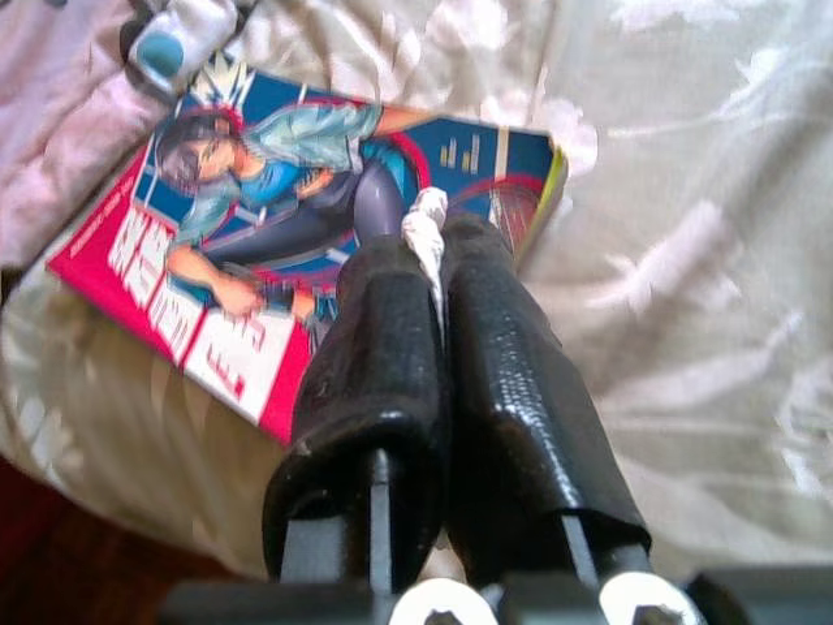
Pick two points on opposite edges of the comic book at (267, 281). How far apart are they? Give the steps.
Actual span ≈ 13.4 cm
Opposite edges: (192, 376), (404, 110)
Apparent span = √((404 − 192)² + (376 − 110)²) = 340 px
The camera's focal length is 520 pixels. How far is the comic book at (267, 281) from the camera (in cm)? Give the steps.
Depth = focal length × actual span / apparent span = 520 × 13.4 / 340 = 20.5 cm
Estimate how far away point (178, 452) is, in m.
0.20
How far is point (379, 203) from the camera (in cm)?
19.8
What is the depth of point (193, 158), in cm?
24.3
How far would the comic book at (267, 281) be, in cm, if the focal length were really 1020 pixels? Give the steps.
Depth = focal length × actual span / apparent span = 1020 × 13.4 / 340 = 40.2 cm
